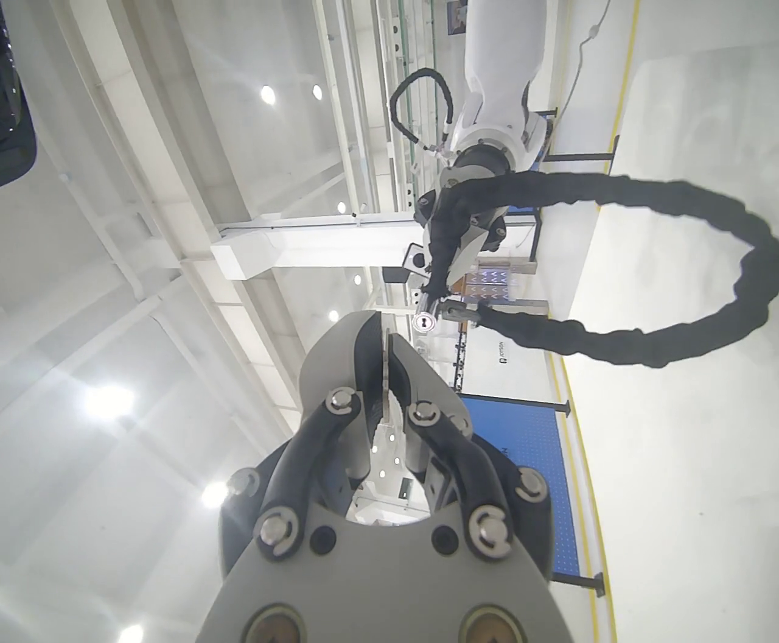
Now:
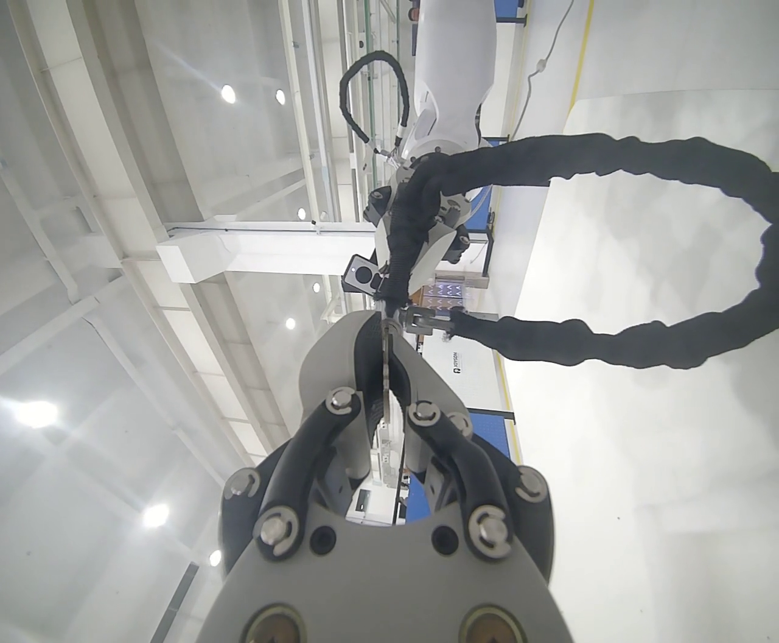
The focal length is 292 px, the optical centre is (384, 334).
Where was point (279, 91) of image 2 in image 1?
[315, 87]
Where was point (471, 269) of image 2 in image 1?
[517, 254]
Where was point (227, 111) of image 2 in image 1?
[267, 112]
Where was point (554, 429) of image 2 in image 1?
[624, 421]
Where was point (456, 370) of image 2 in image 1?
[502, 360]
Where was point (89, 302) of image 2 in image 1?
[153, 300]
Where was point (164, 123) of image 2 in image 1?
[211, 129]
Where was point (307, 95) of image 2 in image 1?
[344, 87]
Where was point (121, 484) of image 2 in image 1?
[185, 465]
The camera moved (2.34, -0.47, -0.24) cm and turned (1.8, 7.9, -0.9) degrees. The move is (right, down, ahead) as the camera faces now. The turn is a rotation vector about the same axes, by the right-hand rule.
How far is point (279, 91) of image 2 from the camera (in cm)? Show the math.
In image 1: (315, 87)
Lens distortion: too large to triangulate
Depth by eye: about 419.1 cm
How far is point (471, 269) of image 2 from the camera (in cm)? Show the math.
In image 1: (517, 254)
Lens distortion: small
Corrected for the turn = (517, 254) rotated by (-1.8, -7.9, 0.9) degrees = (471, 269)
Shift in x = 471 - 471 = 0 px, too small to triangulate
Depth by eye: about 427.8 cm
